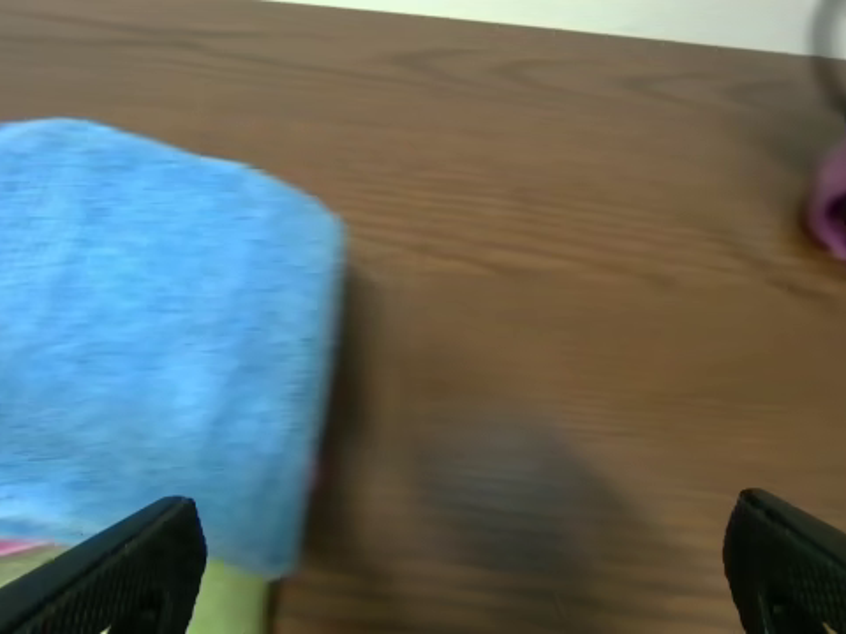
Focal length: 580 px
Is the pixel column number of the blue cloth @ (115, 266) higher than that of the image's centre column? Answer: No
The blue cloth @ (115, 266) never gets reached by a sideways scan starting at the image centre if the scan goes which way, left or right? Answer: Right
